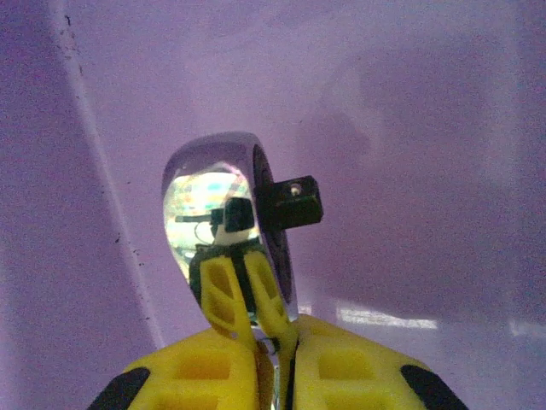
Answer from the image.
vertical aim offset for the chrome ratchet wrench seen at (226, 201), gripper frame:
4.8 cm up.
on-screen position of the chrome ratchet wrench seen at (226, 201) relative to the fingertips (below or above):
Above.
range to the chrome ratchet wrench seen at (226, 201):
5.8 cm.
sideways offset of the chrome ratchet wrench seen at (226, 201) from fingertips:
0.9 cm left.
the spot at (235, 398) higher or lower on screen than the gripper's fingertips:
Lower.
